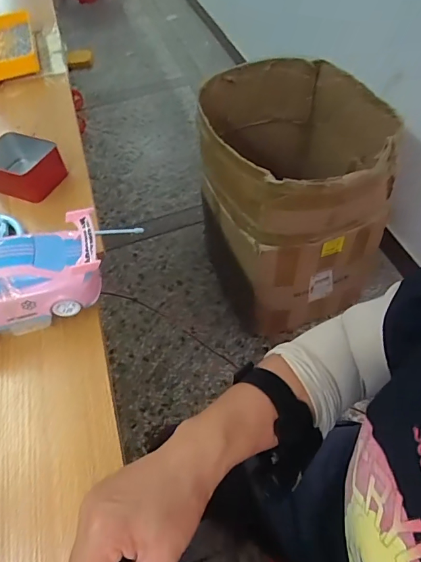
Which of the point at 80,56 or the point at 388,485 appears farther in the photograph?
the point at 80,56

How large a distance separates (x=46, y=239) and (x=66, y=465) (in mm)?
217

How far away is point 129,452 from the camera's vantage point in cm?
111.9

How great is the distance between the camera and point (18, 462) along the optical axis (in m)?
0.375

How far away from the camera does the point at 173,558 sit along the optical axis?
255 mm

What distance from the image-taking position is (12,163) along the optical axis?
63.1 centimetres

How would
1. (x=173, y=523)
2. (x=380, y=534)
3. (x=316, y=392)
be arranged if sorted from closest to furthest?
(x=380, y=534)
(x=173, y=523)
(x=316, y=392)

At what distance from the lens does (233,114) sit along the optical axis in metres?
1.099

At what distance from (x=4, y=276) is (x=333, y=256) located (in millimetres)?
786

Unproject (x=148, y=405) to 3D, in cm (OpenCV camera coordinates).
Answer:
(-17.5, 34.8, 116.2)

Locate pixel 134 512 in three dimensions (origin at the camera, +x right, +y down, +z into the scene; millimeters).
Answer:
(-46, 141, 252)

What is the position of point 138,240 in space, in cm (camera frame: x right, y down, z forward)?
(-25.5, -14.3, 146.3)

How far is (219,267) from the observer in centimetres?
130.5

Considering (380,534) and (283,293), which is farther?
(283,293)

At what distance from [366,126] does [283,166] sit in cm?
26.9

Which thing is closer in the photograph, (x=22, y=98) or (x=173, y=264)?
(x=22, y=98)

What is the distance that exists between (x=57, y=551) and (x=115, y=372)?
2.984 feet

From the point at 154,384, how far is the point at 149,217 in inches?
25.44

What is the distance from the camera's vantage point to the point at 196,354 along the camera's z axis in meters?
1.223

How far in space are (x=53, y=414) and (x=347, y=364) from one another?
0.921 feet

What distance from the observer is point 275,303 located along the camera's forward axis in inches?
42.92

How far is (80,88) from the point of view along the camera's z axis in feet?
6.079

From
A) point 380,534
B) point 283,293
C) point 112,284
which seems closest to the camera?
point 380,534
